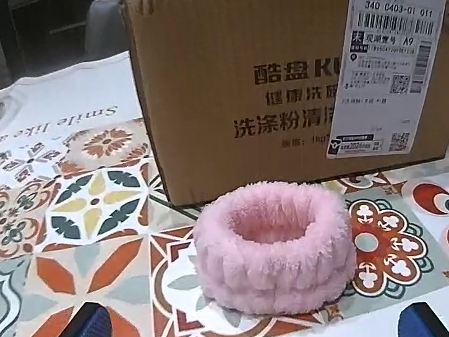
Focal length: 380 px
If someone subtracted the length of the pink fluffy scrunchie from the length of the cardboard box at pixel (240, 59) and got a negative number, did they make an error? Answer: yes
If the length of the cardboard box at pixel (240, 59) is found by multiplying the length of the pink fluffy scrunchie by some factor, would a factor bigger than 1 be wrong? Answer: no
